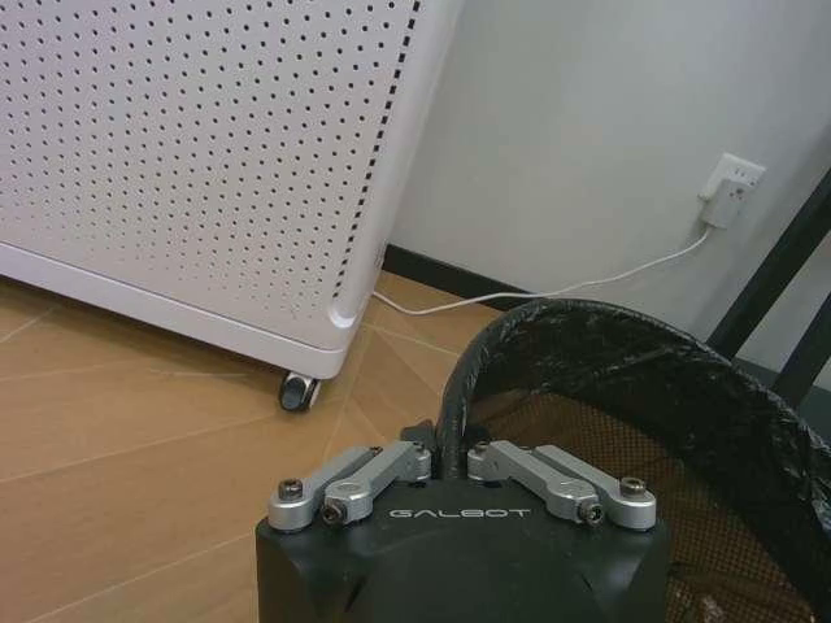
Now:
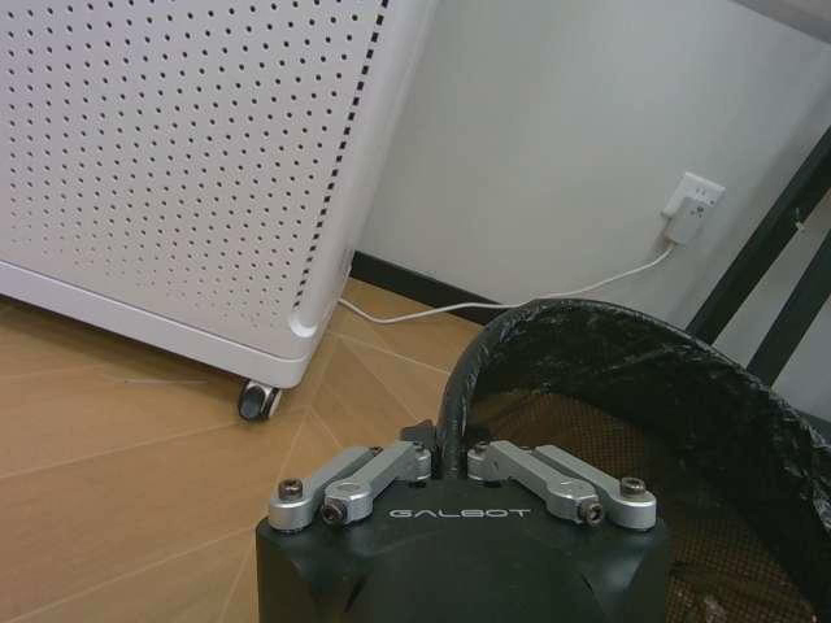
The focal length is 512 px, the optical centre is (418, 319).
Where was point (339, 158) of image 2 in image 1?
[376, 148]
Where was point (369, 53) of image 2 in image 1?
[406, 40]
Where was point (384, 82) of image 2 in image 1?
[421, 71]
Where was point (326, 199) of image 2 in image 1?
[364, 189]
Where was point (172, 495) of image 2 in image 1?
[219, 484]
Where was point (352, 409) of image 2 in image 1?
[389, 400]
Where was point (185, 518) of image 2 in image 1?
[233, 506]
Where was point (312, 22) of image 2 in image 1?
[349, 12]
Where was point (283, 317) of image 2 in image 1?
[322, 308]
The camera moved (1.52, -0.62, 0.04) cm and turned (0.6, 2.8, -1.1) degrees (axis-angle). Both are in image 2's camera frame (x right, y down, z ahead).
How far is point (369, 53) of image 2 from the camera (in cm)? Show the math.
Same point in image 1: (406, 40)
Lens distortion: small
With the camera's turn undone = (406, 40) rotated by (-0.6, -2.8, 1.1) degrees = (386, 46)
Shift in x = 386 − 369 = 17 px
Pixels from centre = 386 − 418 = -32 px
Depth = (focal length × move right − pixels from centre × move ahead) / shift = (512 × 1.52 − (-32) × 0.04) / 17 = (778.24 − (-1.28)) / 17 = 779.52 / 17 = 45.9 cm
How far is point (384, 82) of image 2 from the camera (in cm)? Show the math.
Same point in image 1: (421, 71)
Lens distortion: small
With the camera's turn undone = (421, 71) rotated by (-0.6, -2.8, 1.1) degrees = (401, 77)
Shift in x = 401 − 384 = 17 px
Pixels from centre = 401 − 418 = -17 px
Depth = (focal length × move right − pixels from centre × move ahead) / shift = (512 × 1.52 − (-17) × 0.04) / 17 = (778.24 − (-0.68)) / 17 = 778.92 / 17 = 45.8 cm
